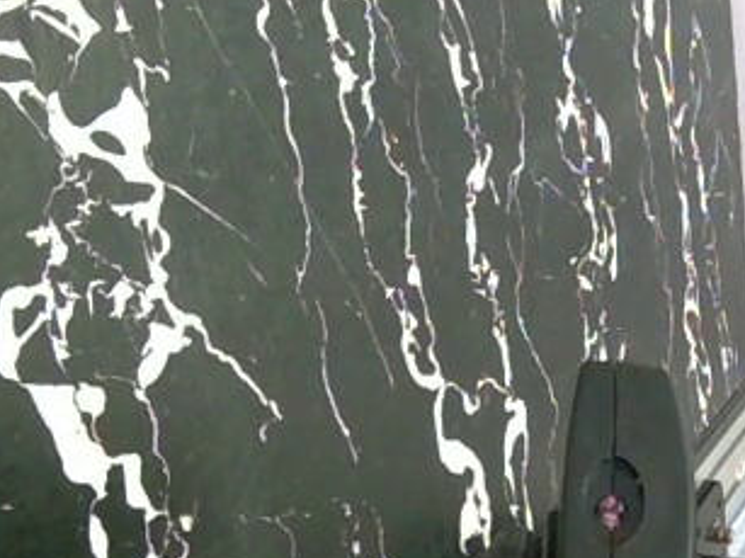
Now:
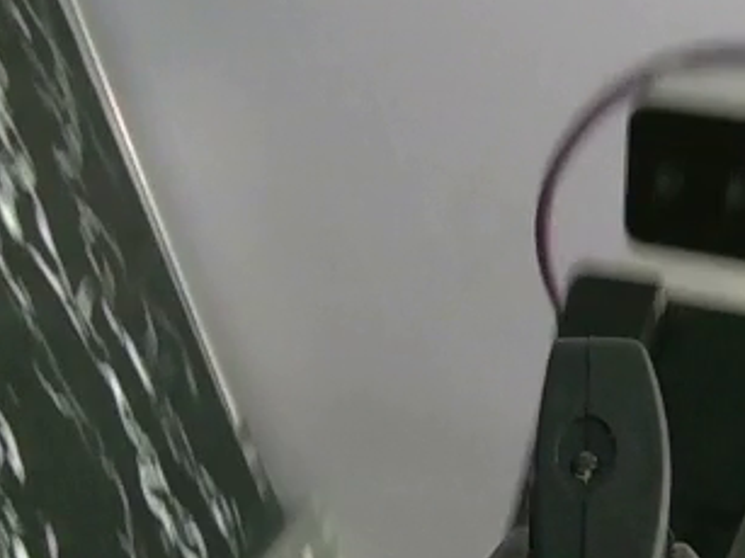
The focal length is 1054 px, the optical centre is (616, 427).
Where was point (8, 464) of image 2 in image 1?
[607, 268]
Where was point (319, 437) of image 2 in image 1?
out of view
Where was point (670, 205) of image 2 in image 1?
moved
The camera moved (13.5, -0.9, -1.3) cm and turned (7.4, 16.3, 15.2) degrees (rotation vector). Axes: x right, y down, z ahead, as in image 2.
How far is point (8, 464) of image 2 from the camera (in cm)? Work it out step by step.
Match in image 1: (607, 268)
Lens distortion: too large to triangulate
Depth by eye ≈ 49.8 cm
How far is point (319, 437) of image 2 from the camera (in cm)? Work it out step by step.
Match in image 1: out of view, so can't triangulate
Depth by eye ≈ 81.3 cm
